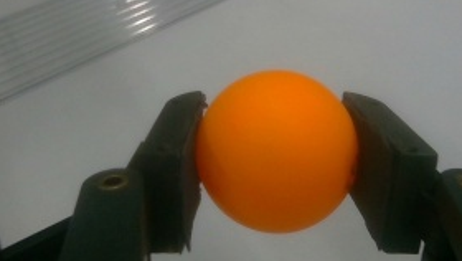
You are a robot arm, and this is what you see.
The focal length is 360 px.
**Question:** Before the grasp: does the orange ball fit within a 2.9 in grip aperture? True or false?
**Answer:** True

